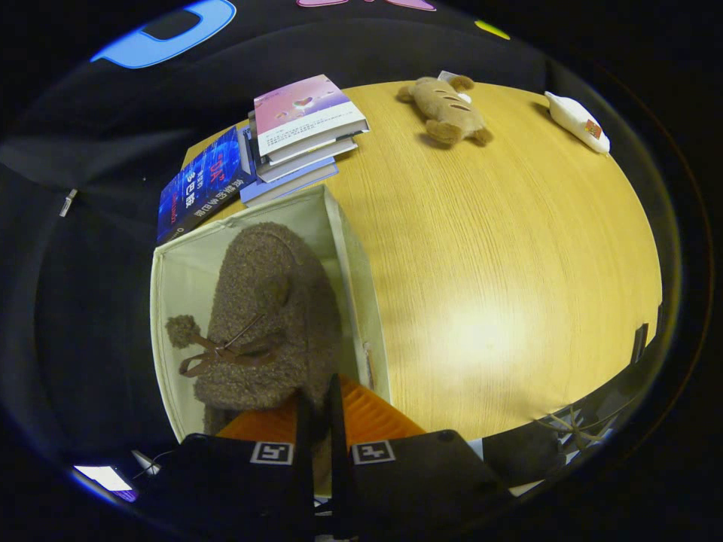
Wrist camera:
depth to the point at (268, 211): 18 cm.
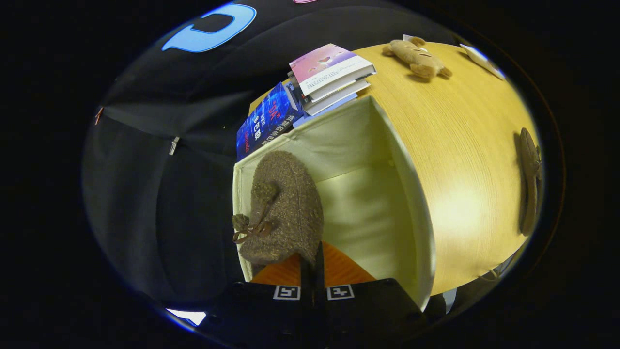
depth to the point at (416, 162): 24 cm.
